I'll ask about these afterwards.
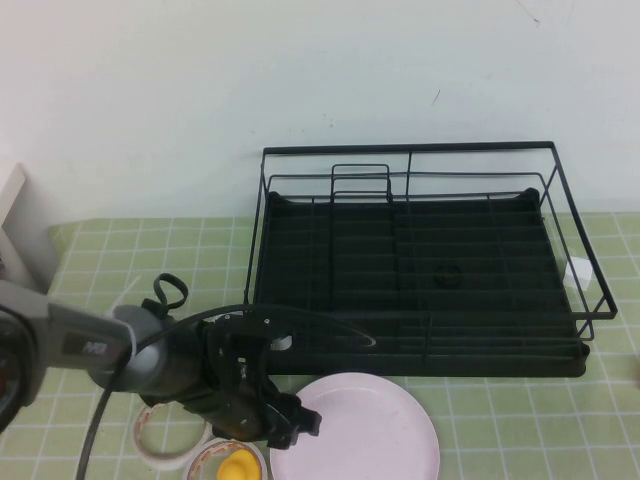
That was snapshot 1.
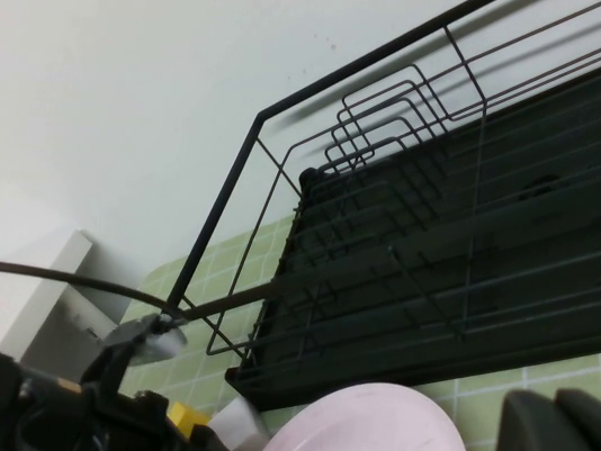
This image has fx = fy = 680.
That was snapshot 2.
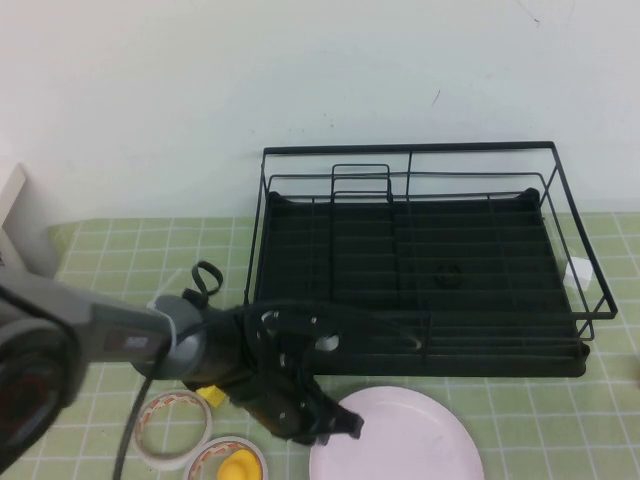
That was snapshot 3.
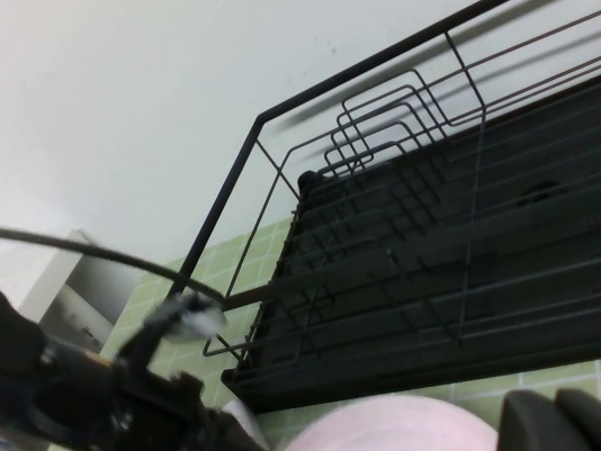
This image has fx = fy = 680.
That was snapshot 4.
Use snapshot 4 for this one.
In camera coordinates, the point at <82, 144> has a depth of 857mm.
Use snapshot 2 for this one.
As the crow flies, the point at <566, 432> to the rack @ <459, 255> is 437mm.
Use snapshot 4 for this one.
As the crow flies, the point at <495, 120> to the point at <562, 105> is 63mm.
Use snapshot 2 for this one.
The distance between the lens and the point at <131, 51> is 744mm.
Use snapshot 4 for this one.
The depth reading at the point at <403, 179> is 644mm.
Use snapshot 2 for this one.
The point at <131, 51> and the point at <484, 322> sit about 485mm from each other.
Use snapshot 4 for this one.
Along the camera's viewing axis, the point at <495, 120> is 640mm out.
